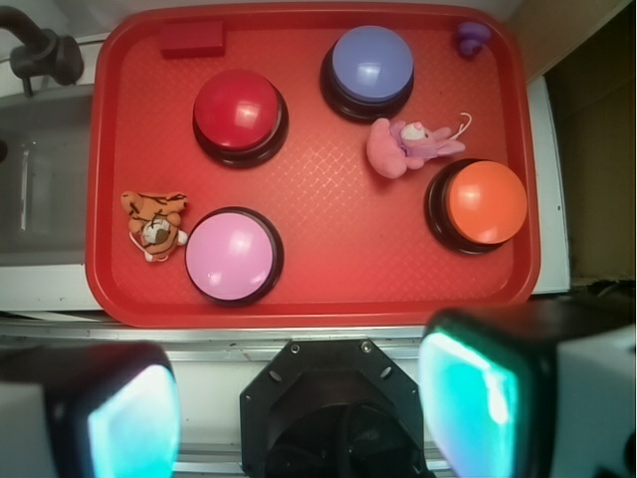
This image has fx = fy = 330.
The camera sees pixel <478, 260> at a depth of 306 mm.
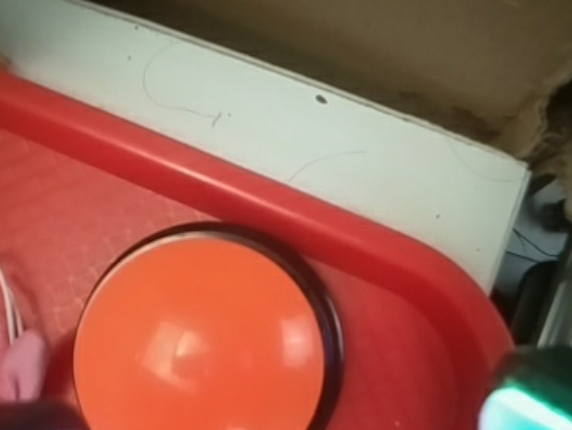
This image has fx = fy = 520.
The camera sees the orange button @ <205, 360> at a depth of 146 mm.
